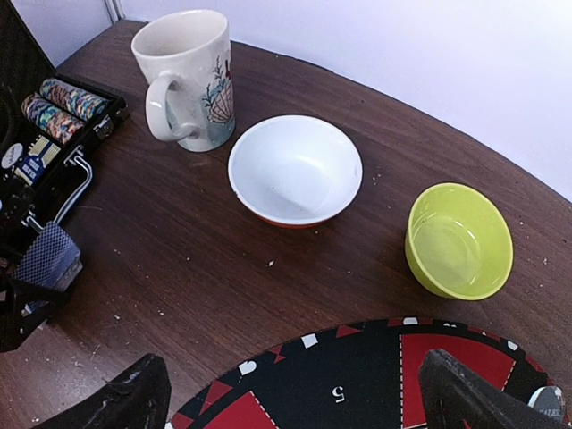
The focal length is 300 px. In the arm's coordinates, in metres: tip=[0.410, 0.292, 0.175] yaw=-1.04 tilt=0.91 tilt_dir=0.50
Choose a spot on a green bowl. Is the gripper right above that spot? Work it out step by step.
Green bowl: pixel (458, 240)
Spot straight below the gripper: (288, 369)
Error right in the picture: about 0.174 m
Error up in the picture: about 0.109 m
Picture right, in the arm's axes = (cos(yaw), sin(yaw)) = (cos(-1.04), sin(-1.04)) = (0.506, -0.862)
Picture up, in the arm's axes = (-sin(yaw), cos(yaw)) = (0.862, 0.506)
Move = error right * picture right + error up * picture up = 0.174 * (0.506, -0.862) + 0.109 * (0.862, 0.506) = (0.182, -0.095) m
New position = tip + move = (0.410, 0.292) + (0.182, -0.095) = (0.592, 0.197) m
Length of the move = sqrt(0.182^2 + (-0.095)^2) = 0.205 m
Lined up (within 0.02 m)? 0.205 >= 0.02, so no
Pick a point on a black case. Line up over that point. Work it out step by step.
Black case: pixel (42, 203)
Spot straight below the gripper: (288, 369)
Error right in the picture: about -0.295 m
Error up in the picture: about 0.155 m
Picture right, in the arm's axes = (cos(yaw), sin(yaw)) = (cos(-1.04), sin(-1.04)) = (0.506, -0.862)
Picture up, in the arm's axes = (-sin(yaw), cos(yaw)) = (0.862, 0.506)
Move = error right * picture right + error up * picture up = -0.295 * (0.506, -0.862) + 0.155 * (0.862, 0.506) = (-0.016, 0.333) m
New position = tip + move = (0.410, 0.292) + (-0.016, 0.333) = (0.394, 0.625) m
Length of the move = sqrt((-0.016)^2 + 0.333^2) = 0.333 m
Lined up before the move (within 0.02 m)? 0.333 >= 0.02, so no
